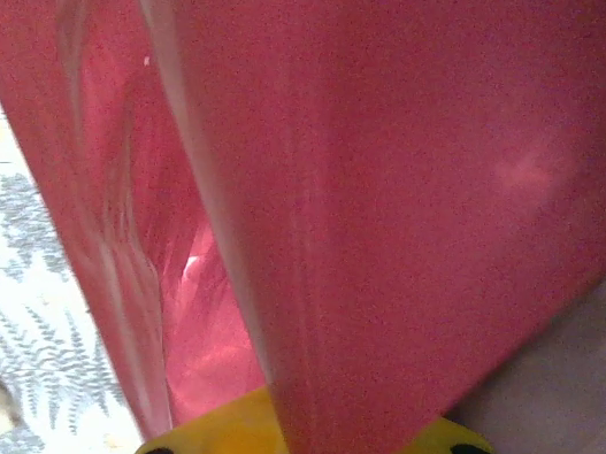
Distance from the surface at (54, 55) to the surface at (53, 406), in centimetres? 22.9 centimetres.
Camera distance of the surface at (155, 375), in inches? 9.5 inches.
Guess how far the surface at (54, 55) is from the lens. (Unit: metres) 0.220 metres.
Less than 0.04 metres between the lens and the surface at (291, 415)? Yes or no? No.
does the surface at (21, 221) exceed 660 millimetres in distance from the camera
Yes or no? No.
